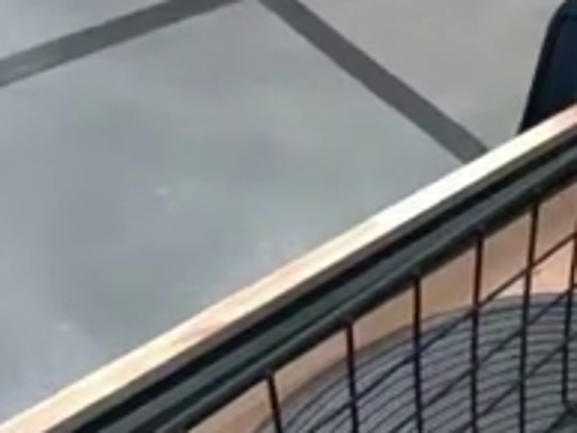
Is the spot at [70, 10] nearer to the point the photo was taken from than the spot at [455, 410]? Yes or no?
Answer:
No
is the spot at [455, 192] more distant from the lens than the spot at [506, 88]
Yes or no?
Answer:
No
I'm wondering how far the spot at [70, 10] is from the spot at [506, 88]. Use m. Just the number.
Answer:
0.87
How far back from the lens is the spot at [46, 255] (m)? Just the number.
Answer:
1.61
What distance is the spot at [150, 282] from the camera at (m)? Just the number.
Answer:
1.57
